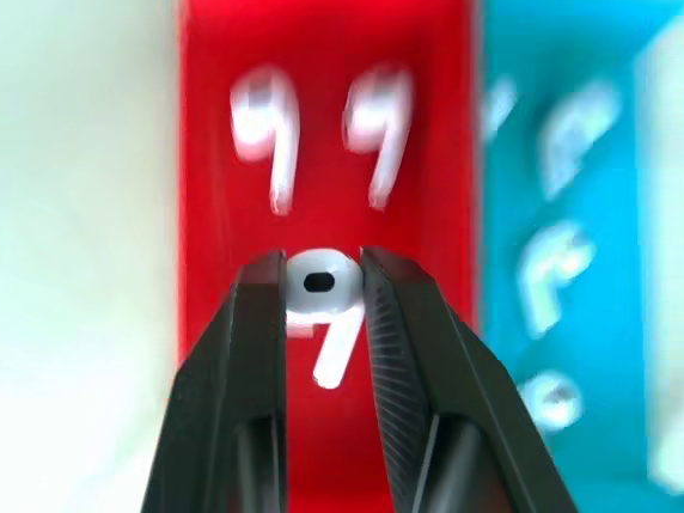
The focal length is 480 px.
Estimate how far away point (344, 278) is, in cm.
9.7
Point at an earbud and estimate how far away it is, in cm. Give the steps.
Pixel: (264, 105)
Endpoints: (235, 142), (298, 139)
Span in the image = sqrt((298 - 235)^2 + (142 - 139)^2) = 63 px
Physical span ≈ 2.1 cm
Depth = focal length * physical span / span in the image = 480 * 2.1 / 63 = 16.0 cm
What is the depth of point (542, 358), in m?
0.164
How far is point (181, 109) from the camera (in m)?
0.159
